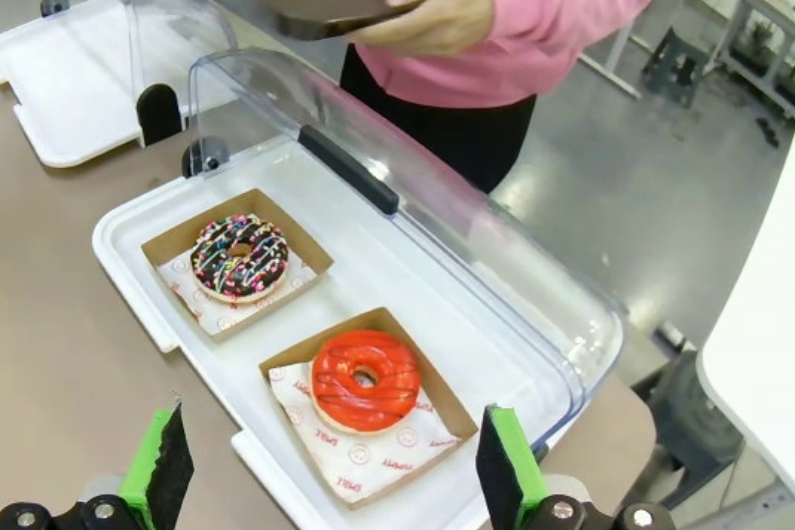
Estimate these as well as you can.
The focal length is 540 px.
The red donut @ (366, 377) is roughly 9 centimeters across.
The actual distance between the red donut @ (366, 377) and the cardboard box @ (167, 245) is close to 23 centimeters.
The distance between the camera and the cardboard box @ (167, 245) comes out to 52 centimeters.
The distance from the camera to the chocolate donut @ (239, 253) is 50 centimeters.
